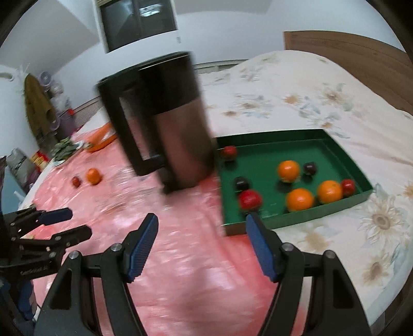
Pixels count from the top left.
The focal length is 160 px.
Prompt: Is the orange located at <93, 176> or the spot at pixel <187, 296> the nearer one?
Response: spot at pixel <187, 296>

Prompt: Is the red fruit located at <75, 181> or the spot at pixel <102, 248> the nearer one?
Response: spot at pixel <102, 248>

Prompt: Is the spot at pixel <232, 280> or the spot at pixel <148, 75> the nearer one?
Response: spot at pixel <232, 280>

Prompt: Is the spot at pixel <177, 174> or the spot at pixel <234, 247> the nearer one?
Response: spot at pixel <234, 247>

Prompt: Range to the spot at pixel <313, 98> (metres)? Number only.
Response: 0.460

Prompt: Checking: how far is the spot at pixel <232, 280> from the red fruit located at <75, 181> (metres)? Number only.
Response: 0.455

